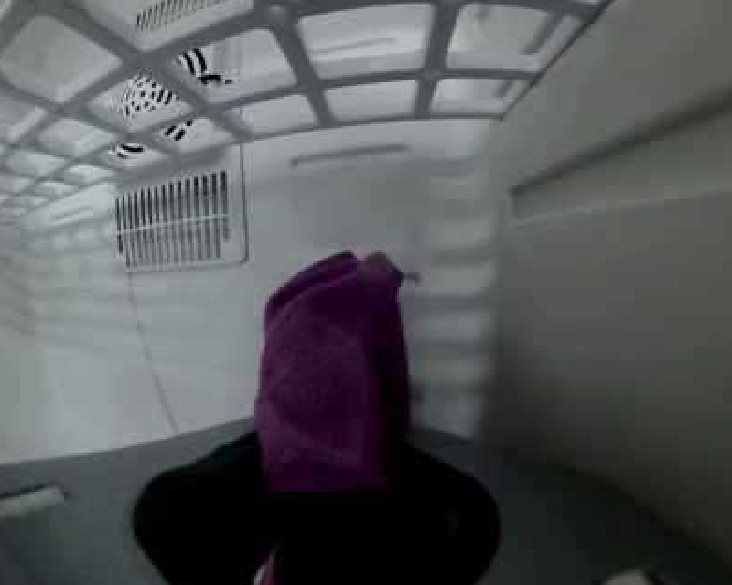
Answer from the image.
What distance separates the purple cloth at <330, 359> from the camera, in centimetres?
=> 9.0 cm or so.
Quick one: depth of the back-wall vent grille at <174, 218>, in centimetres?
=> The back-wall vent grille at <174, 218> sits about 12.7 cm away.
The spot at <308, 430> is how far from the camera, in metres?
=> The depth is 0.078 m.
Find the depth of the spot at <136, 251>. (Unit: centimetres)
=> Approximately 13.0 cm.
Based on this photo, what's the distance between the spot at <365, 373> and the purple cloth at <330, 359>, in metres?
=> Best guess: 0.013 m.
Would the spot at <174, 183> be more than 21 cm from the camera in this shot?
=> no
